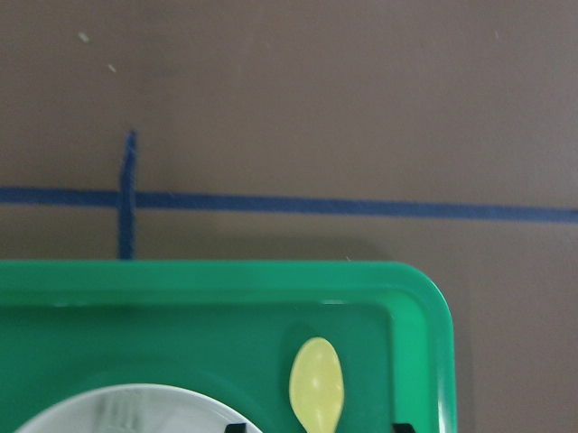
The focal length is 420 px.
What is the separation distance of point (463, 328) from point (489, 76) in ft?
0.60

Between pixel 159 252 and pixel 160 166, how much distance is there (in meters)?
0.06

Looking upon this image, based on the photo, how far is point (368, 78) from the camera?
0.29 metres

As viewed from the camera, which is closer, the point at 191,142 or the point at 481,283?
the point at 191,142

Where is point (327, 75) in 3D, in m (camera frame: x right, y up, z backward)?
(0.026, 0.098, -0.287)

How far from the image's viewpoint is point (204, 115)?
0.27 m

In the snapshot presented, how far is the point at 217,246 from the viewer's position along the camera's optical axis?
0.896 ft

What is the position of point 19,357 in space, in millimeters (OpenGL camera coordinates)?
(-149, -77, -230)

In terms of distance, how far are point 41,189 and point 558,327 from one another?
0.35 m

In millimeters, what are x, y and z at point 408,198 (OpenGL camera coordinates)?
(81, 14, -283)

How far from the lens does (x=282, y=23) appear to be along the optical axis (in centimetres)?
28.6

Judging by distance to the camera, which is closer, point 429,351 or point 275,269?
point 275,269

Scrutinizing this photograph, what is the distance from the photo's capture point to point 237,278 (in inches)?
8.89

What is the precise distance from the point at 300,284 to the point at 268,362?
0.186 feet

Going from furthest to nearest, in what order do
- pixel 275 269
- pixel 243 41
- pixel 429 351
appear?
1. pixel 243 41
2. pixel 429 351
3. pixel 275 269

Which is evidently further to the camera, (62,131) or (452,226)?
(452,226)

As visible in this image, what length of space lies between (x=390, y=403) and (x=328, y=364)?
5.0cm

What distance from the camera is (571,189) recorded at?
300 mm

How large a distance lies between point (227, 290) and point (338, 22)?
0.654ft

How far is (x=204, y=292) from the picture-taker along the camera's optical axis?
0.778 feet

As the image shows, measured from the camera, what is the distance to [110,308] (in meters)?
0.24

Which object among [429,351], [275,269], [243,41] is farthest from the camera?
[243,41]

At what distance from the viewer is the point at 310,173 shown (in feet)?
0.90
